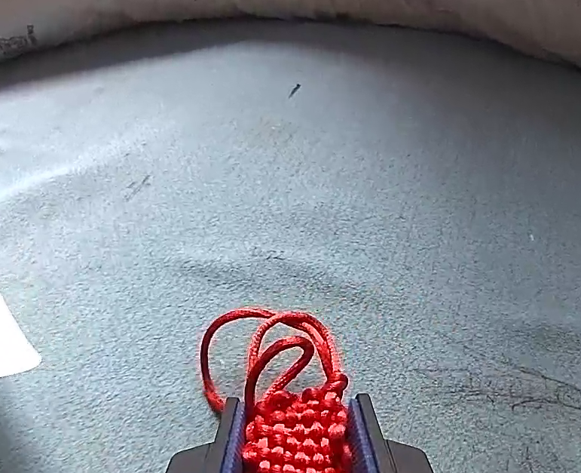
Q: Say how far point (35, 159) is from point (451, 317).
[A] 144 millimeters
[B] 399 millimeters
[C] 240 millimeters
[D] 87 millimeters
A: C
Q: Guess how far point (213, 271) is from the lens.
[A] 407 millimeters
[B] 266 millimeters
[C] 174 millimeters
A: C
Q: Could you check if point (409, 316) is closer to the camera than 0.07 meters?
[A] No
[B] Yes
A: A
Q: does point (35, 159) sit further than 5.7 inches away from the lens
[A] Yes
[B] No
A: A
